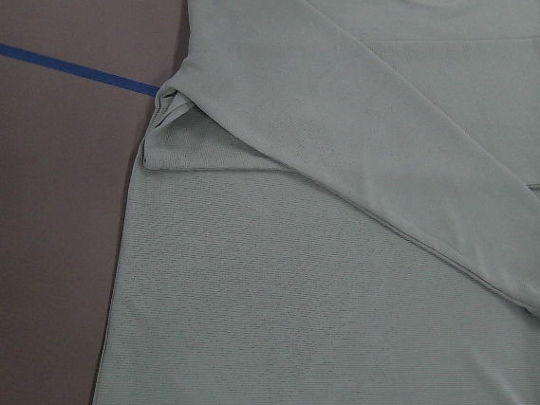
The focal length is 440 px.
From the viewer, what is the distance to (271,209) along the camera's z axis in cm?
41.2

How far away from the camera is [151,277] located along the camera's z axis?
0.372m

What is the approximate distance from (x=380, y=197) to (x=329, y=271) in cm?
9.2

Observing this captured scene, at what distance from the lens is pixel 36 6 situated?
38.9cm

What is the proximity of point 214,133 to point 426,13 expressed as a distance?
11.40 inches

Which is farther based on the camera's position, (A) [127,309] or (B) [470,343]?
(B) [470,343]

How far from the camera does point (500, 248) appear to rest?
1.547ft

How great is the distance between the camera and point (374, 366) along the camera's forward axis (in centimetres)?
41.0

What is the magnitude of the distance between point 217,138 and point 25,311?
21.6 cm

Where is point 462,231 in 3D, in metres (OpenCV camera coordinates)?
(0.201, 0.031, 0.463)

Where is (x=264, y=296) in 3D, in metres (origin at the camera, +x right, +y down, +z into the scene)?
(-0.005, 0.084, 0.395)

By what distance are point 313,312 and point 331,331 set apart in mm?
24

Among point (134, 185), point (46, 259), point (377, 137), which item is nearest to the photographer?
point (46, 259)

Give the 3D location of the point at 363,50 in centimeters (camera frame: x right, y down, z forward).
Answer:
(9.8, -16.1, 46.9)

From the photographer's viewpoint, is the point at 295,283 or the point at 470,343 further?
the point at 470,343

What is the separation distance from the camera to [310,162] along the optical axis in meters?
0.429

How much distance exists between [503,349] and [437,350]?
0.261ft

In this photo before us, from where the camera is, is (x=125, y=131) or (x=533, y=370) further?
(x=533, y=370)

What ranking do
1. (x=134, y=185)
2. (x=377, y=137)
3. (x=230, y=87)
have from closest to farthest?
(x=134, y=185), (x=230, y=87), (x=377, y=137)

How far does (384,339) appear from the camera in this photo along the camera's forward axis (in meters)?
0.418

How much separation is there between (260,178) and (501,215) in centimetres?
27.0

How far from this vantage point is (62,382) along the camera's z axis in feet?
1.117

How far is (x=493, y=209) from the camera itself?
0.478 m
